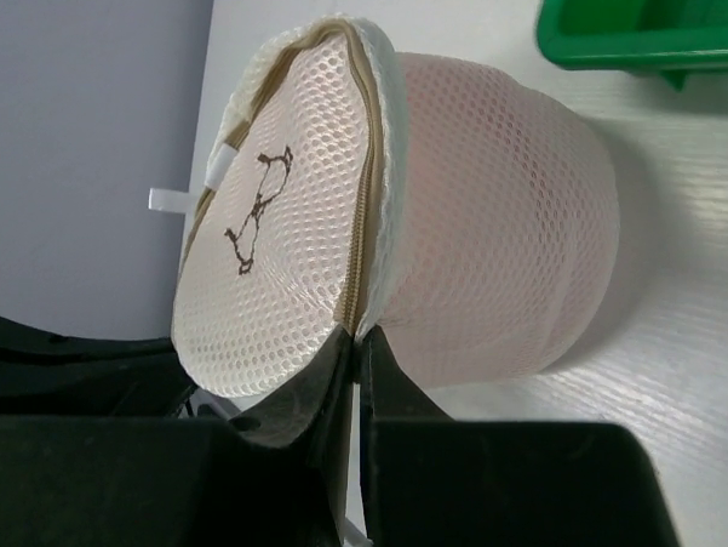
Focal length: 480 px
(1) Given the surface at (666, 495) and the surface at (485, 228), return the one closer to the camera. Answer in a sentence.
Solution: Of the surface at (666, 495) and the surface at (485, 228), the lower depth value goes to the surface at (485, 228).
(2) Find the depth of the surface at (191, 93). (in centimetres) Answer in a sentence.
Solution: Relative to the camera, the surface at (191, 93) sits at a depth of 70.2 cm.
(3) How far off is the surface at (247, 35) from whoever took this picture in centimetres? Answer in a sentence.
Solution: The surface at (247, 35) lies at roughly 56.2 cm from the camera.
